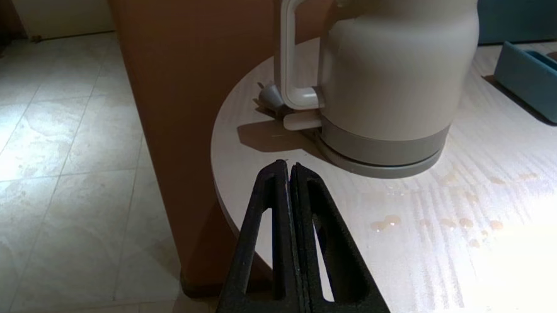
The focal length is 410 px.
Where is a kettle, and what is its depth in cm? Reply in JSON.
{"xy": [390, 63], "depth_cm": 32.3}
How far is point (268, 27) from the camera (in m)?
0.599
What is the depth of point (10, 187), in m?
1.067
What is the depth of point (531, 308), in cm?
29.4
